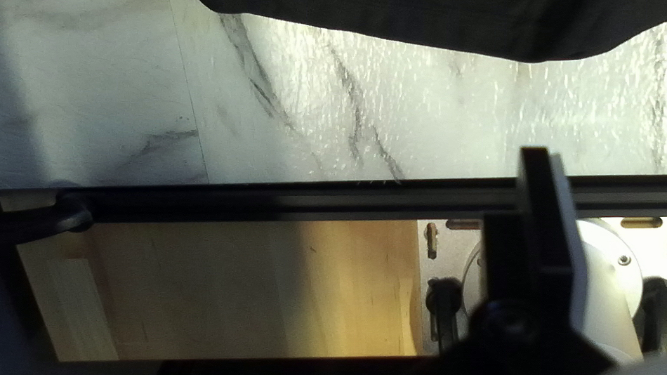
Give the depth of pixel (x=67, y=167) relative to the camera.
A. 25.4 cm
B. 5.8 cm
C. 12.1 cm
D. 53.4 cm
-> D
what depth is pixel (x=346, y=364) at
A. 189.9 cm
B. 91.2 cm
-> B
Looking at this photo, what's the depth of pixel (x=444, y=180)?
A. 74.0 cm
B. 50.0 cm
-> B
